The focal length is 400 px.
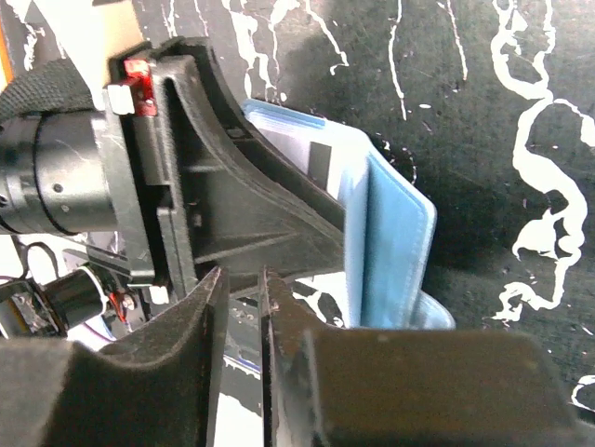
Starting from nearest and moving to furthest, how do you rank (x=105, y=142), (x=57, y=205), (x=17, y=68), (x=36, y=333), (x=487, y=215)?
(x=105, y=142)
(x=57, y=205)
(x=487, y=215)
(x=36, y=333)
(x=17, y=68)

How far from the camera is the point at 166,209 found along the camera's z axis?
152 millimetres

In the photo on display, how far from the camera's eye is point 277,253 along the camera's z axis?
0.18 m

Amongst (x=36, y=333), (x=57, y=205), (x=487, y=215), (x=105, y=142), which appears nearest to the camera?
(x=105, y=142)

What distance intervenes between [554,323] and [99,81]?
206 mm

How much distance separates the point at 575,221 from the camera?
165 mm

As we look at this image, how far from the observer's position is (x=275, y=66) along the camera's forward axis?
0.22 m

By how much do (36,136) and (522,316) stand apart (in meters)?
0.22

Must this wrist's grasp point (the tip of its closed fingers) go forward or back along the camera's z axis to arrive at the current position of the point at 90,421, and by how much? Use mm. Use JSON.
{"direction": "back", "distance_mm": 108}

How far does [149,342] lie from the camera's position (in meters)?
0.07

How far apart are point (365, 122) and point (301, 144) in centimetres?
3.7

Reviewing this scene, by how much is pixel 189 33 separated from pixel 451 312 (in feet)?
0.74

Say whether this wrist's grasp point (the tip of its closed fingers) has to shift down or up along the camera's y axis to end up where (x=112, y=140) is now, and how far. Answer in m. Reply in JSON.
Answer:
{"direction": "up", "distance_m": 0.048}

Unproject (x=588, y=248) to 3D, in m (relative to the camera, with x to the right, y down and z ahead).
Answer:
(0.113, 0.010, 0.165)

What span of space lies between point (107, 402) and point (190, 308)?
56 millimetres

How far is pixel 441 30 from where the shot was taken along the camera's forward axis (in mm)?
169

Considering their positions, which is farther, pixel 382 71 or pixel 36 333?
pixel 36 333

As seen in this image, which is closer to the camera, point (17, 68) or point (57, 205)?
point (57, 205)

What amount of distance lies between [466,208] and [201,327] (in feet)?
0.46

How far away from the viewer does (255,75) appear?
0.764 feet

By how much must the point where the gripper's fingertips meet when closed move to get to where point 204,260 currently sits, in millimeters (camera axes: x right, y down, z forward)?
(-18, -4, 19)

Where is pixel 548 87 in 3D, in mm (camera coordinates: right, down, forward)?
(91, -50, 155)

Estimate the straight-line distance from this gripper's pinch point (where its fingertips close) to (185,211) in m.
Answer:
0.03

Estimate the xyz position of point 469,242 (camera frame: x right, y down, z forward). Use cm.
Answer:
(7.9, 0.9, 19.3)

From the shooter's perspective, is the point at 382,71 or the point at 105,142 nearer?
the point at 105,142

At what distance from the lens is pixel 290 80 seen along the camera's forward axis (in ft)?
0.72

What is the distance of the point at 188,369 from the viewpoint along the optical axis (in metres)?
0.08
